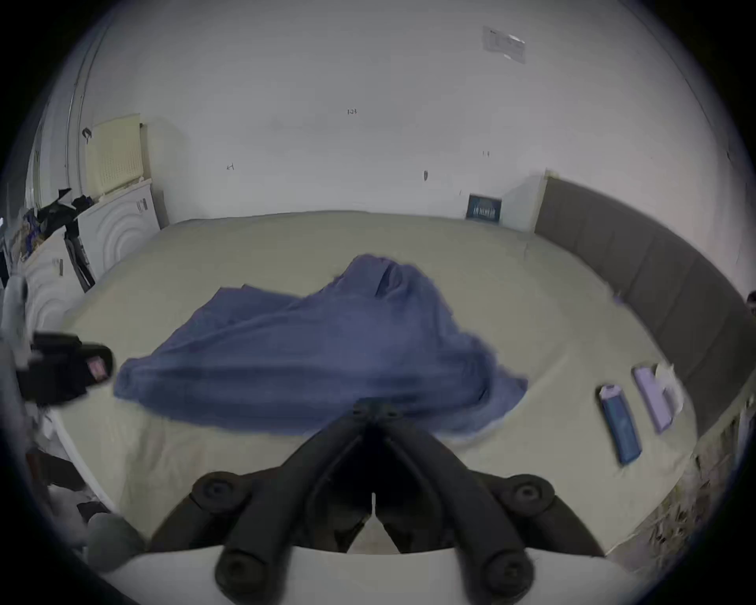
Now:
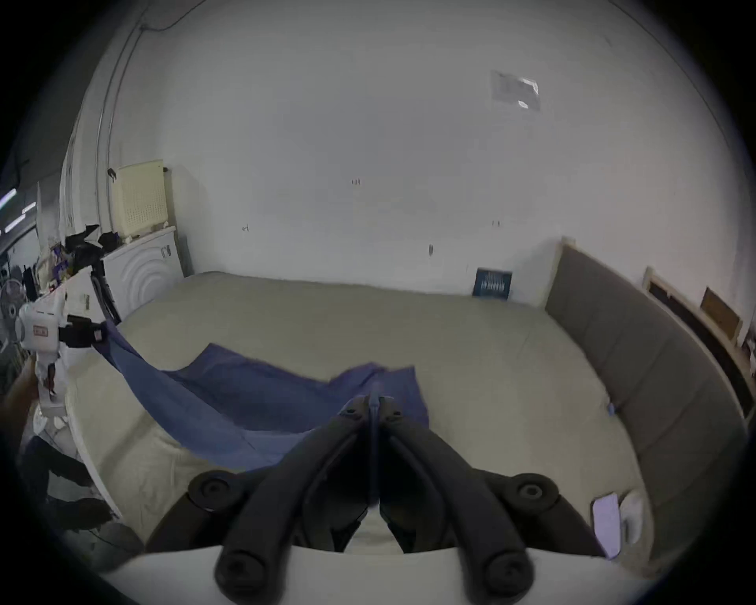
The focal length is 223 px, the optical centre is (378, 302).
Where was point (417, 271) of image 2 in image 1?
[412, 196]
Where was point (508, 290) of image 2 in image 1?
[498, 215]
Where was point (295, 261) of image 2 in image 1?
[285, 193]
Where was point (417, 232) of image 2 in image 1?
[412, 159]
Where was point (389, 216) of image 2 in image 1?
[384, 142]
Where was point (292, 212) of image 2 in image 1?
[283, 144]
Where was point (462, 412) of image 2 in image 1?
[497, 287]
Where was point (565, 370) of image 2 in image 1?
[569, 267]
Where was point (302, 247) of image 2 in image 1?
[292, 178]
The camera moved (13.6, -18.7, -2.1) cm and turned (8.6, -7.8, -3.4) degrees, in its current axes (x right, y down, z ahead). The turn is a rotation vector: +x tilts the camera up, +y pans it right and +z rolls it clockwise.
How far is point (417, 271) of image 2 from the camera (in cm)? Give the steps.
Same point in image 1: (412, 196)
Lens distortion: too large to triangulate
Estimated depth ≈ 99.6 cm
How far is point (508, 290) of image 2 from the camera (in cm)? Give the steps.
Same point in image 1: (498, 215)
Lens distortion: too large to triangulate
Estimated depth ≈ 94.4 cm
